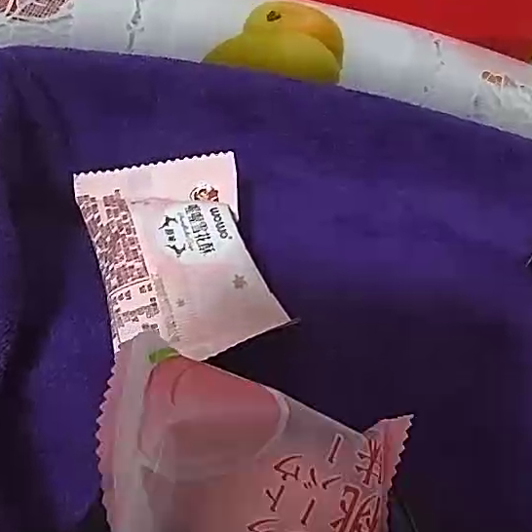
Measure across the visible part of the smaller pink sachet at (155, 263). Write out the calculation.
Real size: about 4.3 cm
Opposite edges: (102, 277), (243, 241)
Size in the image = sqrt((243 - 102)^2 + (277 - 241)^2) = 146 px
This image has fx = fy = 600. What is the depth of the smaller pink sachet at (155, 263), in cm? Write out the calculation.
Distance from the camera = focal length * real size / size in the image = 600 * 4.3 / 146 = 17.7 cm
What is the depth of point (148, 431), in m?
0.098
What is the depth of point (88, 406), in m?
0.156
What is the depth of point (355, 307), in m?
0.204
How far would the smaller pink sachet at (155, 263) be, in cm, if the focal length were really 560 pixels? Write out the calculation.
Distance from the camera = focal length * real size / size in the image = 560 * 4.3 / 146 = 16.5 cm
